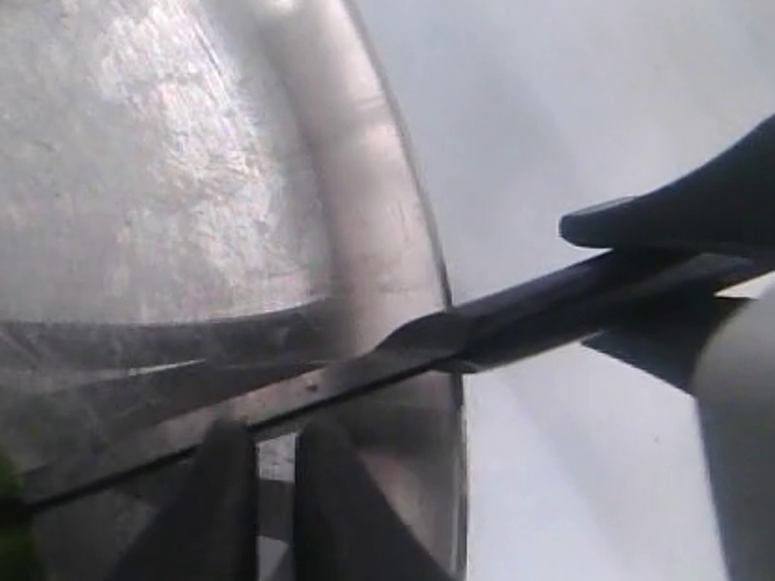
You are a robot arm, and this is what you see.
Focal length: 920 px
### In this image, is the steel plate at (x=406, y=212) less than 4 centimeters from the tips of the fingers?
no

